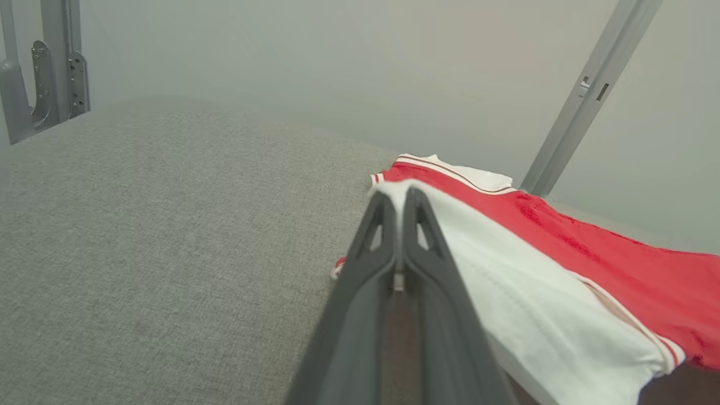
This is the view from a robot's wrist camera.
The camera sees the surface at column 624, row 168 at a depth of 0.76 metres.
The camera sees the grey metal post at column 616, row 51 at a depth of 0.65 metres.
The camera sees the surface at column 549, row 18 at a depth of 0.64 metres.
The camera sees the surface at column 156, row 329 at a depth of 0.22 metres.
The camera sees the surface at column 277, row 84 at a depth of 0.77 metres.
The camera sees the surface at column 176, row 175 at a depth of 0.34 metres.
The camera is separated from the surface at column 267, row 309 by 0.25 metres.
